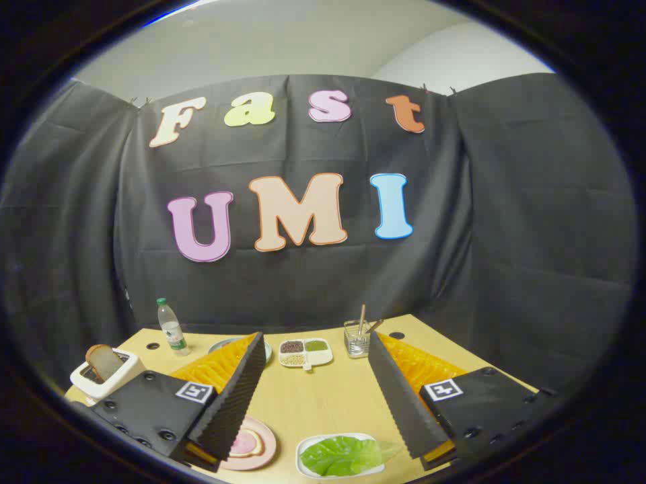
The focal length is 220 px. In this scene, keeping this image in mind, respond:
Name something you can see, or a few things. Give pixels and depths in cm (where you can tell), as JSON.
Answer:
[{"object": "small white toaster", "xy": [108, 376]}, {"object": "clear plastic water bottle", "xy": [172, 327]}, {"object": "square black-and-white marker tile", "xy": [194, 392], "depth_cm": 5.2}, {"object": "white rounded tray", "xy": [305, 445]}, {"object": "round pink plate", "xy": [268, 448]}, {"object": "white divided dish", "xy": [305, 353], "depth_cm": 57.7}]

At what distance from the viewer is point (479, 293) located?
33.16 inches

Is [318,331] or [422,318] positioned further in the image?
[422,318]

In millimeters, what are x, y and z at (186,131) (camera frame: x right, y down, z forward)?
(-619, -590, 745)

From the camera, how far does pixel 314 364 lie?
51.8 cm

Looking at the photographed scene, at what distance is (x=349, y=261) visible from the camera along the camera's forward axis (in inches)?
33.92

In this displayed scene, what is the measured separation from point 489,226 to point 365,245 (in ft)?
1.979

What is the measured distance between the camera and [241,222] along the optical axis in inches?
31.40

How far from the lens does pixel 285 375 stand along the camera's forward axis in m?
0.482

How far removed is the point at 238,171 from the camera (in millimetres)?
788

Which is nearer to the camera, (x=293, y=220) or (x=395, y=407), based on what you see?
(x=395, y=407)

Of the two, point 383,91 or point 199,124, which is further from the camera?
point 383,91

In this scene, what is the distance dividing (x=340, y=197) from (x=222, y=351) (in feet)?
2.632

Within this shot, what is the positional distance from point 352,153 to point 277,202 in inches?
15.23

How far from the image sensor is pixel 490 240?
79.2 cm

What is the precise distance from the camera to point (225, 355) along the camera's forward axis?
0.325 feet

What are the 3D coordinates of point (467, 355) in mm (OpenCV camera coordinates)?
(430, 381, 464)

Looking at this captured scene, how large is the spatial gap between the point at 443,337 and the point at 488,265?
0.468 m
